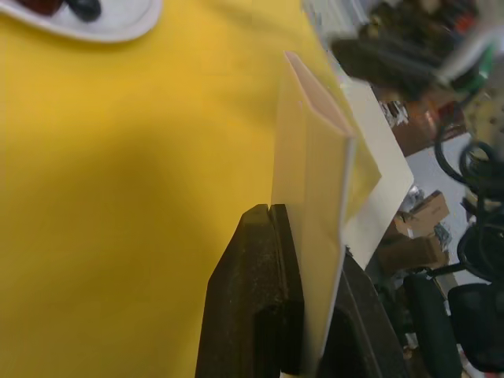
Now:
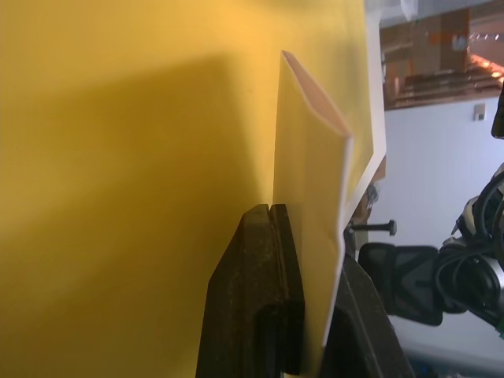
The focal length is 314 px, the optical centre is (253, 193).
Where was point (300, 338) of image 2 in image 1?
on the gripper
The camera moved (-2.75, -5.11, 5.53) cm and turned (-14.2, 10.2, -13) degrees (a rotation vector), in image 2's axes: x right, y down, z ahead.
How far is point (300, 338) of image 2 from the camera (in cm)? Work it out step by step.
Same point in image 1: it moves with the camera, so can't triangulate
Depth by eye: about 6.0 cm
